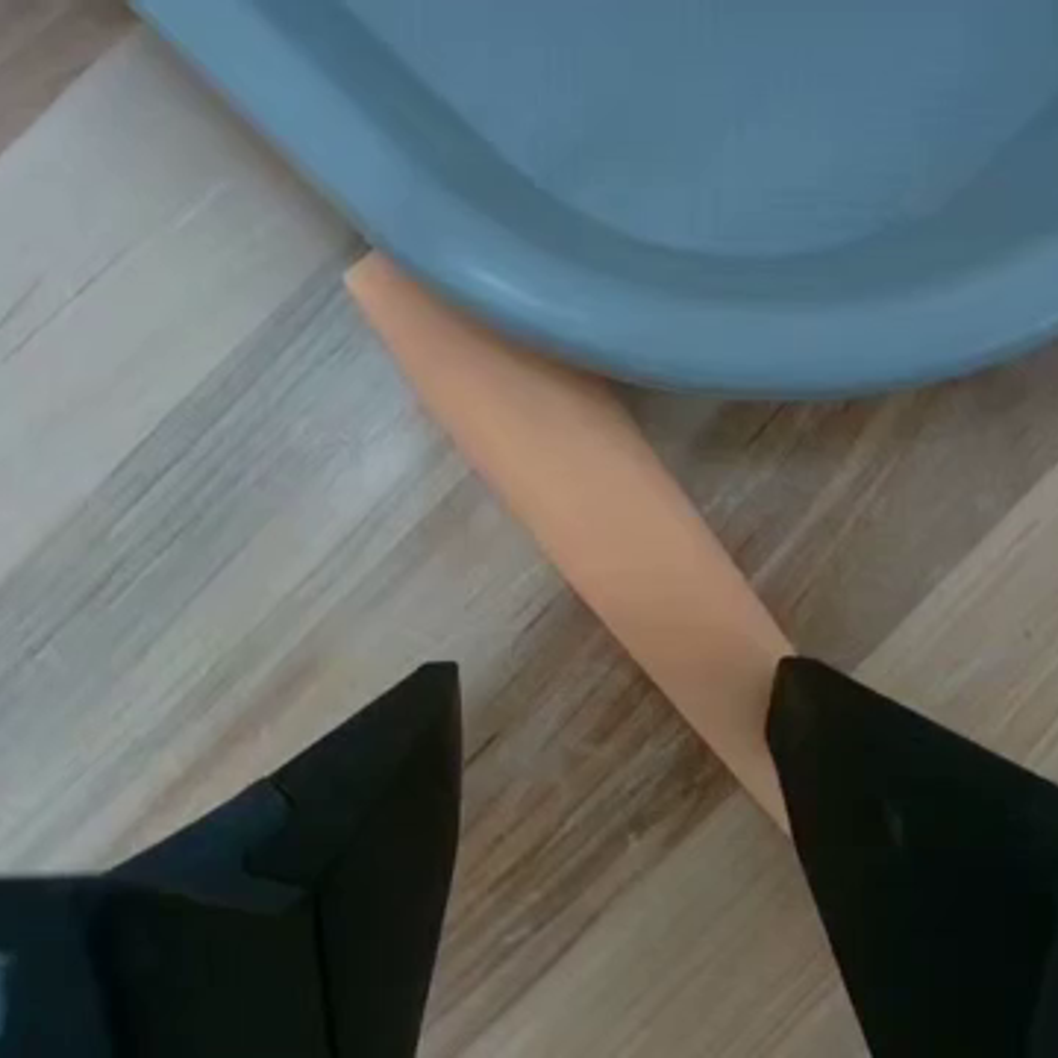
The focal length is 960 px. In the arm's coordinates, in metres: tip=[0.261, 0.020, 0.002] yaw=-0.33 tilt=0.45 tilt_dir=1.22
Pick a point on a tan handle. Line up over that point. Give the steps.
Tan handle: at (595, 515)
Spot straight below the gripper: (618, 697)
Error right in the picture ≈ -0.003 m
Error up in the picture ≈ 0.023 m
Picture right, in the arm's axes = (cos(yaw), sin(yaw)) = (cos(-0.33), sin(-0.33)) = (0.946, -0.324)
Picture up, in the arm's axes = (-sin(yaw), cos(yaw)) = (0.324, 0.946)
Move = error right × picture right + error up × picture up = -0.003 × (0.946, -0.324) + 0.023 × (0.324, 0.946) = (0.005, 0.023) m
Target = tip + move = (0.261, 0.020) + (0.005, 0.023) = (0.266, 0.043) m
Distance to move = √(0.005² + 0.023²) = 0.024 m
Already lined up (within 0.02 m)? 0.024 ≥ 0.02, so no
